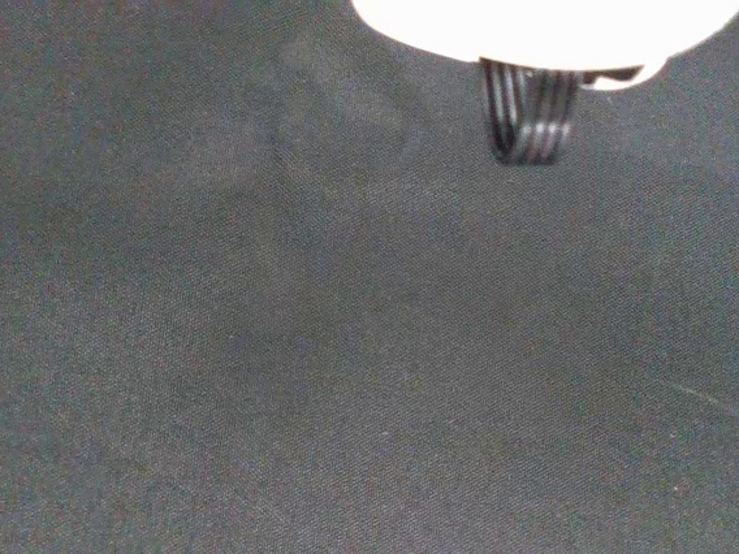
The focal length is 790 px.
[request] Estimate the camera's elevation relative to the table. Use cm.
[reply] about 20.9cm
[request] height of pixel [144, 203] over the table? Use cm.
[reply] about 0.0cm
